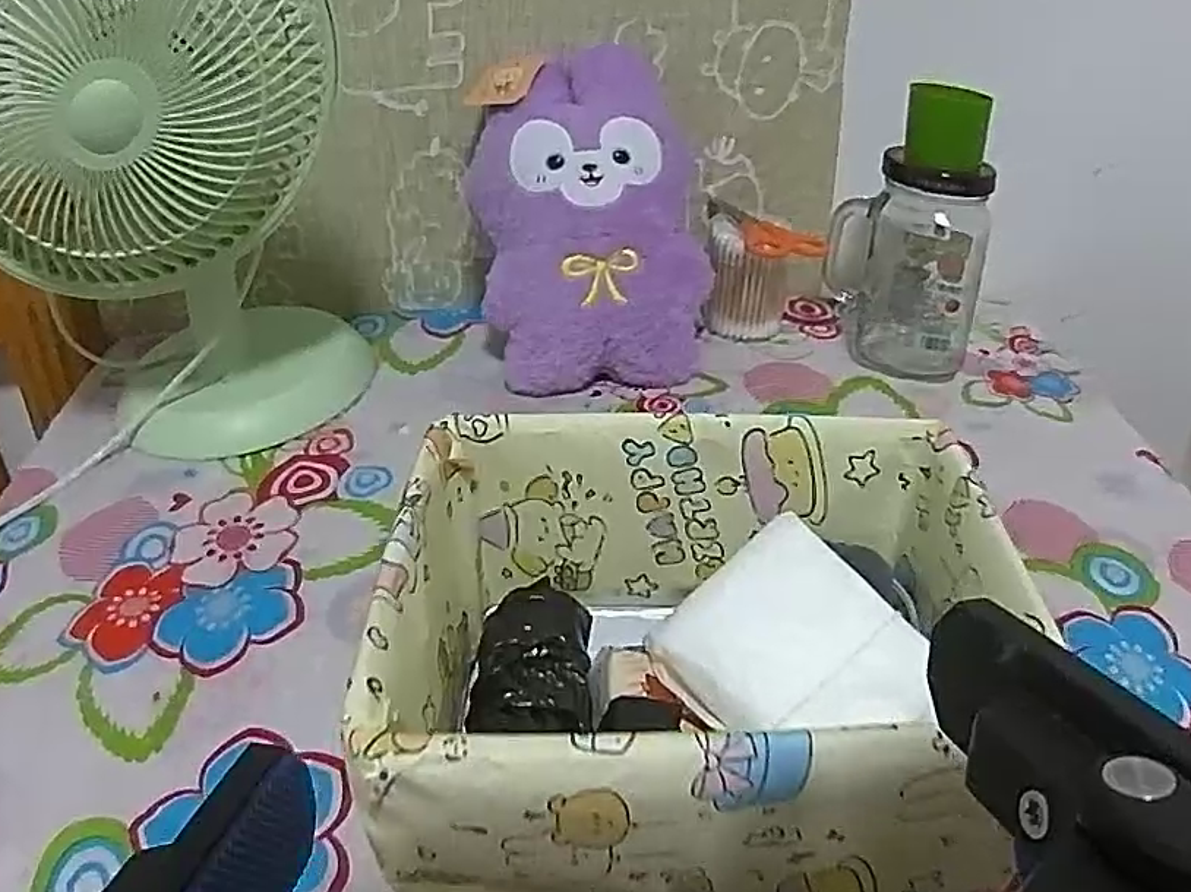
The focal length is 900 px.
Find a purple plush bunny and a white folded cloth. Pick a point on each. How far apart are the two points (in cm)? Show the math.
Purple plush bunny: pixel (594, 228), depth ≈ 49.9 cm
White folded cloth: pixel (796, 638), depth ≈ 28.3 cm
Offset across the image ≈ 21.6 cm
Depth offset = 49.9 - 28.3 = 21.6 cm
Total distance = √(offset across the image² + depth offset²) = √(21.6² + 21.6²) = 30.5 cm
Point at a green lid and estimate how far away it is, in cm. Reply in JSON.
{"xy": [948, 130], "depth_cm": 48.0}
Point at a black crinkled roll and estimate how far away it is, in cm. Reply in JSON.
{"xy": [526, 682], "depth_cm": 30.4}
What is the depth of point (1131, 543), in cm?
43.3
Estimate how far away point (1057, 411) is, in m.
0.541
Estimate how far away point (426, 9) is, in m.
0.510
